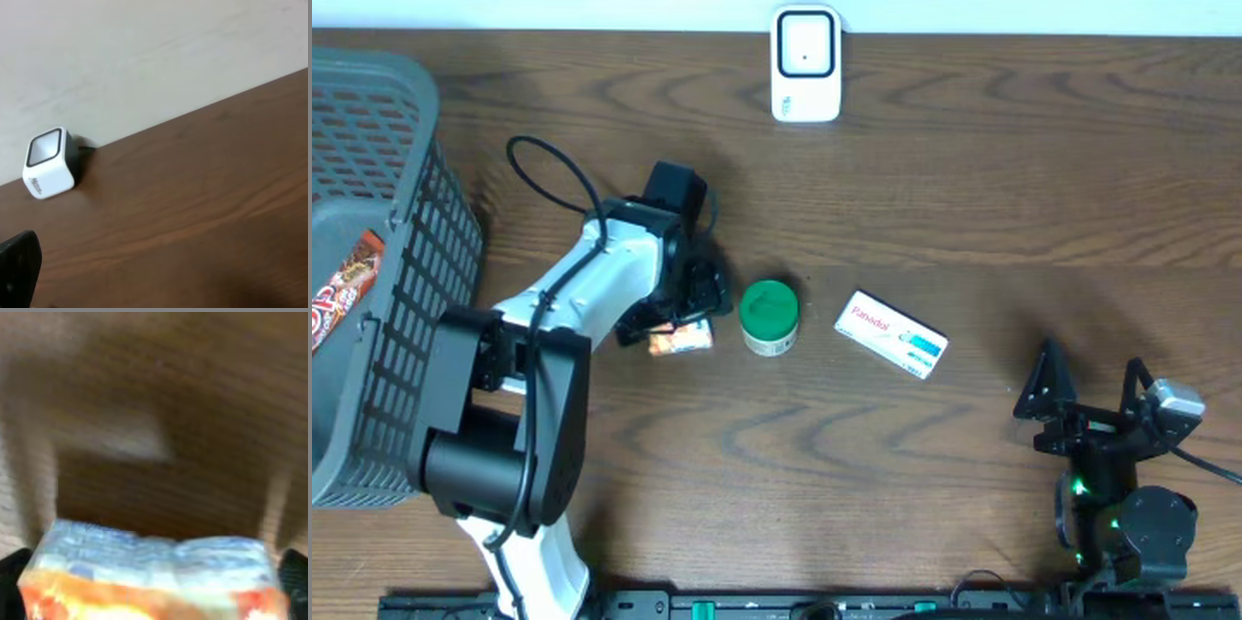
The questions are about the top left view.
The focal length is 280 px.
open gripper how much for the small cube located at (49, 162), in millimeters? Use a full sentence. The estimated width of the small cube located at (49, 162) is 119 millimeters.
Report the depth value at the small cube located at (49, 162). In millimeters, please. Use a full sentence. Seen from the camera, the small cube located at (49, 162) lies at a depth of 497 millimeters.
